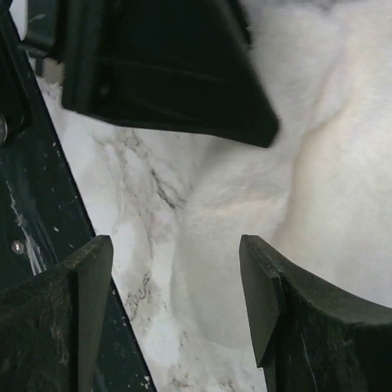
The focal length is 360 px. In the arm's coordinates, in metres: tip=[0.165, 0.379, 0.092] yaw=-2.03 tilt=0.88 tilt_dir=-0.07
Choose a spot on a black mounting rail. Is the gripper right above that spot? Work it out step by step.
Black mounting rail: pixel (20, 188)
Spot straight below the gripper: (233, 218)
Offset right in the picture ~ -0.186 m
Offset up in the picture ~ 0.016 m
Picture right, in the arm's axes = (cos(yaw), sin(yaw)) = (cos(-2.03), sin(-2.03)) = (-0.443, -0.896)
Picture up, in the arm's axes = (-sin(yaw), cos(yaw)) = (0.896, -0.443)
Move = offset right * picture right + offset up * picture up = -0.186 * (-0.443, -0.896) + 0.016 * (0.896, -0.443) = (0.097, 0.160) m
Target = tip + move = (0.165, 0.379) + (0.097, 0.160) = (0.262, 0.539) m
Distance to move = sqrt(0.097**2 + 0.160**2) = 0.187 m
Lined up (within 0.02 m)? 0.187 >= 0.02, so no
